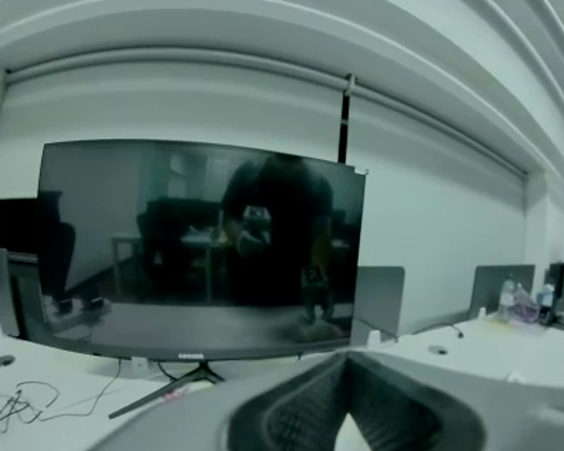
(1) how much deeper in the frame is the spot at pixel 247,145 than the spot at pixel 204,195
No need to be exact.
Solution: Something like 39 cm.
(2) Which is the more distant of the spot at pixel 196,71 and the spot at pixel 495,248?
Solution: The spot at pixel 495,248 is more distant.
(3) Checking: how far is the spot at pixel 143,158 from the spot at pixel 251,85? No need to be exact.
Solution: Estimated: 57 cm.
